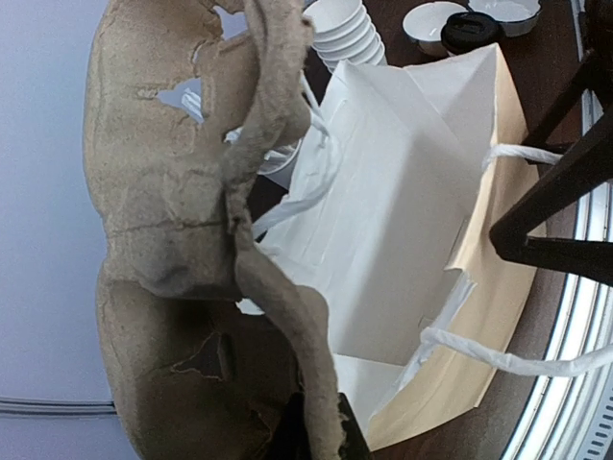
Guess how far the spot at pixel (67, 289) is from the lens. Approx. 521 mm.
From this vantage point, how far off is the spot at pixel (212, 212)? Approx. 79 mm.
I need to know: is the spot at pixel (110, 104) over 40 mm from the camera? Yes.
